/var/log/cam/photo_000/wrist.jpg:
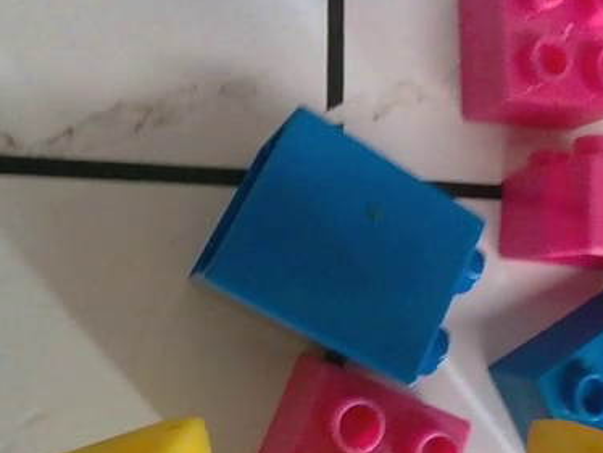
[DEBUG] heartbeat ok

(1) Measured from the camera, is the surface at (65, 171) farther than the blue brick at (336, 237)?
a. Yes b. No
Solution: a.
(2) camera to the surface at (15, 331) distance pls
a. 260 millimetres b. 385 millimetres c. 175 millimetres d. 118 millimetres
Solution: d.
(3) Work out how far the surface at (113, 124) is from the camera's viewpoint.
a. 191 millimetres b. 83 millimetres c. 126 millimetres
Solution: c.
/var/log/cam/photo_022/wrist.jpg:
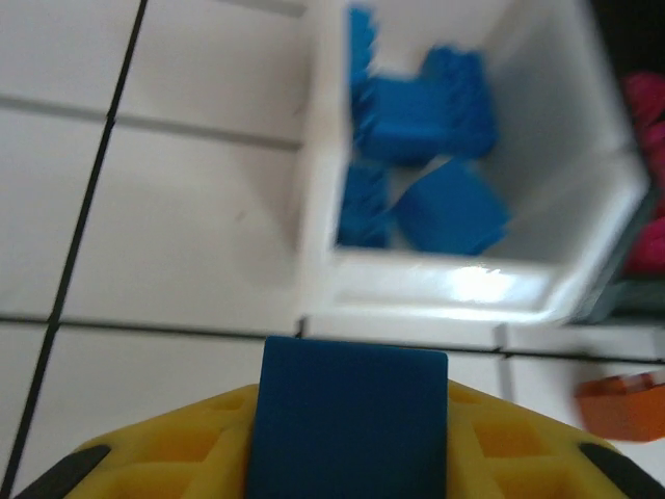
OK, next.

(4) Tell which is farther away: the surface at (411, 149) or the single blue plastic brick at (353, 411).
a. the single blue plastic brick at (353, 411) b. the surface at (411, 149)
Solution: b.
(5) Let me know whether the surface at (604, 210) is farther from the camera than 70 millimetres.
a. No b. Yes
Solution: b.
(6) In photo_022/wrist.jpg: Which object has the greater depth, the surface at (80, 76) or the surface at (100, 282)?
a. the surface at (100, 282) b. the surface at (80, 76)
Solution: b.
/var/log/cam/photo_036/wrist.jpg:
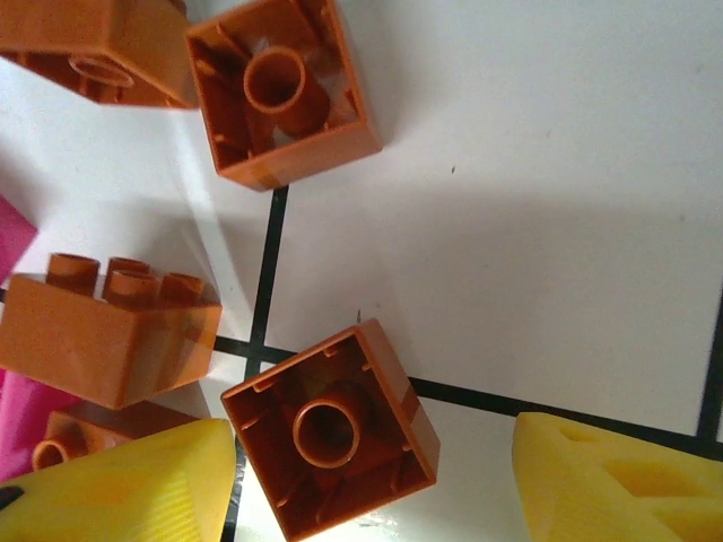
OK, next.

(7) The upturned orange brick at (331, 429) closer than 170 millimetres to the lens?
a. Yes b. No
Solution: a.
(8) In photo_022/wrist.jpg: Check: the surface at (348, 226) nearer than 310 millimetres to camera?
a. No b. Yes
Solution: b.
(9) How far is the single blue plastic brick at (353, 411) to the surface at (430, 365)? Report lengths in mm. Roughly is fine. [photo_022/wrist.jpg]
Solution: 15 millimetres.
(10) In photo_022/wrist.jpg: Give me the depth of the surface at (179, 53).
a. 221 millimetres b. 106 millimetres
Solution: a.
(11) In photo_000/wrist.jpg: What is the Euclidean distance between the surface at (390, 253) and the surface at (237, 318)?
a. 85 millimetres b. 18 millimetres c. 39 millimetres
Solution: c.
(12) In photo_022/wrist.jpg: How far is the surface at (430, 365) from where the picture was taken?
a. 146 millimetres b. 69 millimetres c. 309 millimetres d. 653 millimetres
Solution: b.
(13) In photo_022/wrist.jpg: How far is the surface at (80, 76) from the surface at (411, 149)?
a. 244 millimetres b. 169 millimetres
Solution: b.
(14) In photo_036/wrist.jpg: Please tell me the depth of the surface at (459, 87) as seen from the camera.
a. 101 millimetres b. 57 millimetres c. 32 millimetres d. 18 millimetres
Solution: a.
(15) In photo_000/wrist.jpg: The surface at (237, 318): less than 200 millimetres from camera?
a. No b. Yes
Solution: b.
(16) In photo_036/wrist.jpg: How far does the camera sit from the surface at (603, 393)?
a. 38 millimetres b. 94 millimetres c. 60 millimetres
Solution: b.
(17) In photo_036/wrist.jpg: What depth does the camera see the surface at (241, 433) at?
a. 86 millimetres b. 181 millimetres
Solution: a.
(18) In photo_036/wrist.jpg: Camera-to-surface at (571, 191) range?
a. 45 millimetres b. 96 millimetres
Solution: b.
